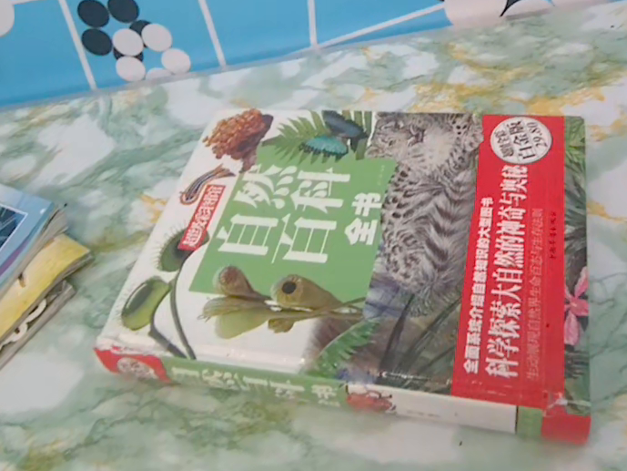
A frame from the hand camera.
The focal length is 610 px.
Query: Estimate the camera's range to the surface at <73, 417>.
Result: Looks like 339 millimeters.
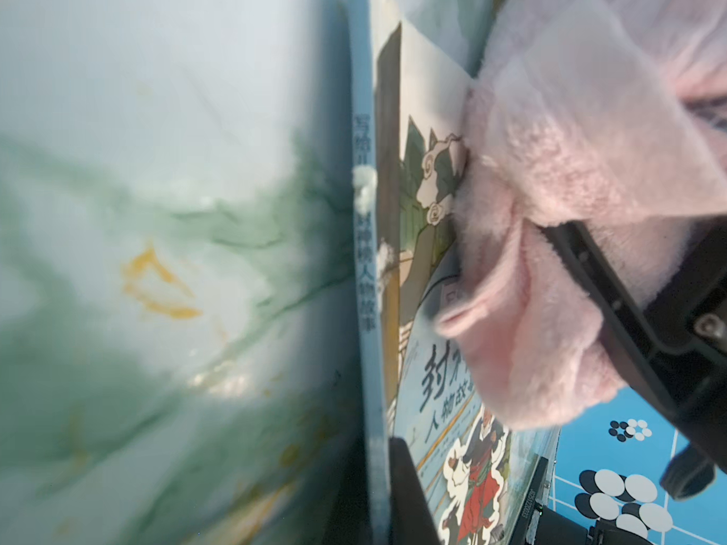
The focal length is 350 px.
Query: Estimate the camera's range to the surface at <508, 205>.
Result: Looks like 104 millimeters.
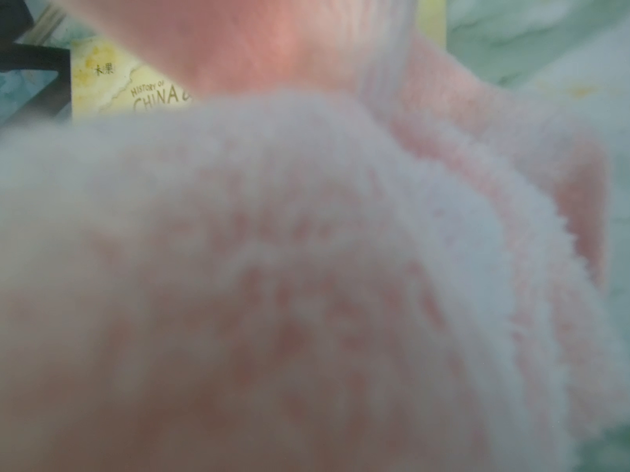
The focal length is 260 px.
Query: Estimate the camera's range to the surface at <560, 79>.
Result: Looks like 77 millimeters.
